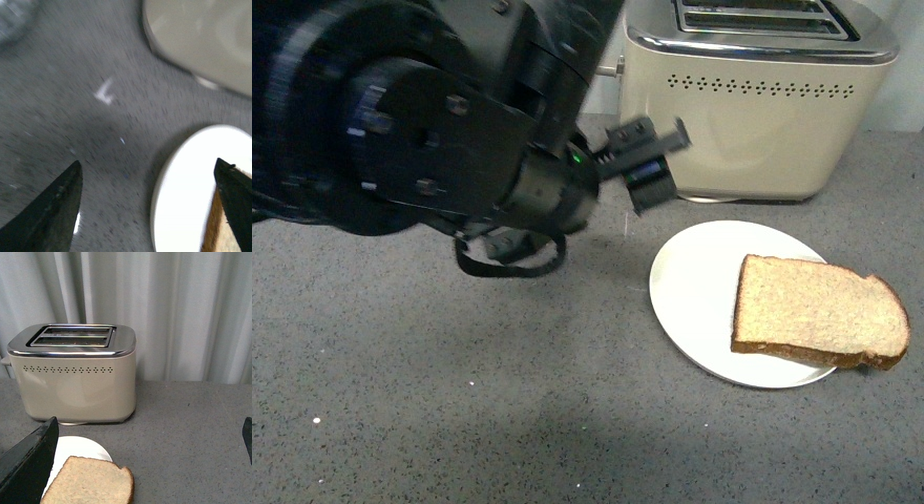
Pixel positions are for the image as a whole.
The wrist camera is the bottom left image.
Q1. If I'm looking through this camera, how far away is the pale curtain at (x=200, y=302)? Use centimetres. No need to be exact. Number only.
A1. 55

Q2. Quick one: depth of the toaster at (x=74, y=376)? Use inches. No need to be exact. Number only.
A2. 17

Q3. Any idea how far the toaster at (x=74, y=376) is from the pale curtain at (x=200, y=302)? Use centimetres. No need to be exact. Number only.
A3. 36

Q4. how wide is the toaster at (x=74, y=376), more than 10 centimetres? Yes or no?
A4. Yes.

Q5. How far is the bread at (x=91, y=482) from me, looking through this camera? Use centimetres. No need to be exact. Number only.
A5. 36

